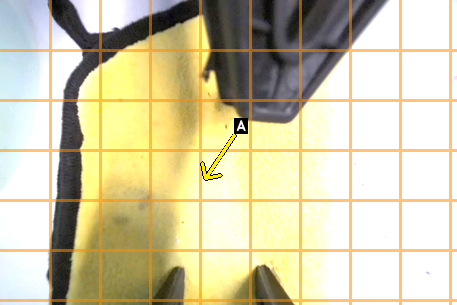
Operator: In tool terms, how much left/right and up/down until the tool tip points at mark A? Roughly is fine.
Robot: 9 millimeters to the left and 40 millimeters up
